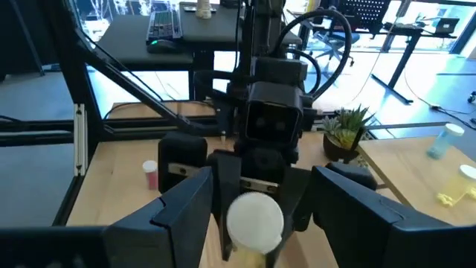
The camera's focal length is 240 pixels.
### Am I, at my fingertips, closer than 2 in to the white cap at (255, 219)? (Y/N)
Y

